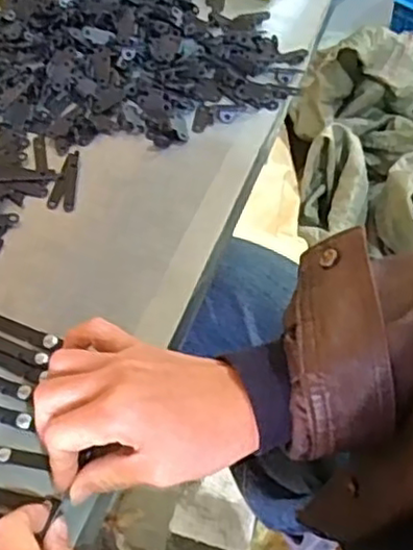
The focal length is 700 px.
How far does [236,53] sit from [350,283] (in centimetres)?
28.3

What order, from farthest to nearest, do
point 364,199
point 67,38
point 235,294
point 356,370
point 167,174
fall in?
1. point 364,199
2. point 235,294
3. point 67,38
4. point 167,174
5. point 356,370

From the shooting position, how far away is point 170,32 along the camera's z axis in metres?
0.577

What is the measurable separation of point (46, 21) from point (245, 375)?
387mm

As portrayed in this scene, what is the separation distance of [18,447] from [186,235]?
0.558 feet

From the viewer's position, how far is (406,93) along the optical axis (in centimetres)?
146.7

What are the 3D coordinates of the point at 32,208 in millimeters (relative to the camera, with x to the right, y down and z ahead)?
(-123, -47, 485)

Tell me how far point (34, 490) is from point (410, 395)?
0.200 meters

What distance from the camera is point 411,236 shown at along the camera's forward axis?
126.3 centimetres

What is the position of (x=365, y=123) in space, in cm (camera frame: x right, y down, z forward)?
(34.2, -32.8, 150.5)

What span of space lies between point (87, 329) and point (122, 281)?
76mm

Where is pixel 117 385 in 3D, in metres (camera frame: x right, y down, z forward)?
(-0.043, 0.053, 0.338)

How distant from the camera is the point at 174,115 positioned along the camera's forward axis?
20.84 inches

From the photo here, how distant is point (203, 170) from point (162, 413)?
0.222m

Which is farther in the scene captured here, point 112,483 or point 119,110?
point 119,110

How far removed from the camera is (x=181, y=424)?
1.111 feet

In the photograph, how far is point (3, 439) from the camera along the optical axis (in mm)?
393

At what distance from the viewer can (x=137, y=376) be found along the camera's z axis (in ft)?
1.128

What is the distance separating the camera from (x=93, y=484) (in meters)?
0.357

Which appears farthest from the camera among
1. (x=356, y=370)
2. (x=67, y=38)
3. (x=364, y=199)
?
(x=364, y=199)

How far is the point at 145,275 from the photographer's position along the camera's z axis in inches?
17.78

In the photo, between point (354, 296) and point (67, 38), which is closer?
point (354, 296)

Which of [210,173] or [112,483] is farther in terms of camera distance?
[210,173]
